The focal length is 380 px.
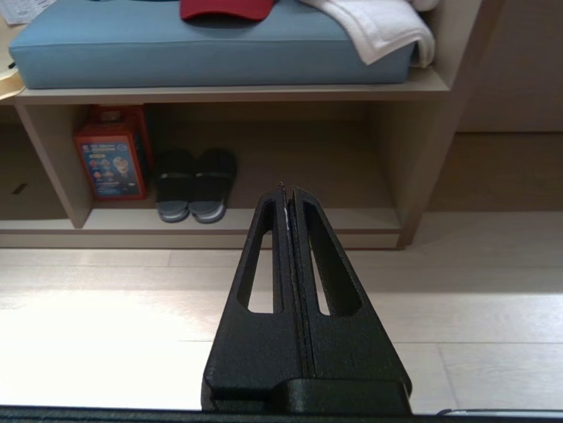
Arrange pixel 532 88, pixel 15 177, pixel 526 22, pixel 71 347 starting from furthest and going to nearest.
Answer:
pixel 532 88
pixel 526 22
pixel 15 177
pixel 71 347

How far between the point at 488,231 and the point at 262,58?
755mm

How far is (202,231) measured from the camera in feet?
3.02

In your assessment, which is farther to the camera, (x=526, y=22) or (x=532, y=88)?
(x=532, y=88)

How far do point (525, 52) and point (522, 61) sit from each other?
27mm

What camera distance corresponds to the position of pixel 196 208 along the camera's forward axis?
0.93 metres

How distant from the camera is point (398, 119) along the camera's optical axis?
0.95 m

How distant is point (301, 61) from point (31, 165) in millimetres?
878

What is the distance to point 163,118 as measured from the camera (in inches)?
49.85

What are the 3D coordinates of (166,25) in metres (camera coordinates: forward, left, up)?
(0.659, 0.203, 0.327)

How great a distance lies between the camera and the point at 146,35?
0.64 meters

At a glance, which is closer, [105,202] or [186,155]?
[105,202]

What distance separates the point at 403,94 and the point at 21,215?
94.2 cm

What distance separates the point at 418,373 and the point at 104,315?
0.67 meters

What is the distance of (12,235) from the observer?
907mm

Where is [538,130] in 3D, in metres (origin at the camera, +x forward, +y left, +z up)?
(1.362, -0.874, 0.278)

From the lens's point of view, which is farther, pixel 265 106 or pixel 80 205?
pixel 265 106

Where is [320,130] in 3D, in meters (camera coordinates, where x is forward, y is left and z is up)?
(1.234, -0.122, 0.258)

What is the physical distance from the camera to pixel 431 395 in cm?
73.1

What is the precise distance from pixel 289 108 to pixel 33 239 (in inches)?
32.49

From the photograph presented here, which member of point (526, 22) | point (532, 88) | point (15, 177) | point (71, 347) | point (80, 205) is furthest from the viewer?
point (532, 88)

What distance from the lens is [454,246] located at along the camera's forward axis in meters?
1.00

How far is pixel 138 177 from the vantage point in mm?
933
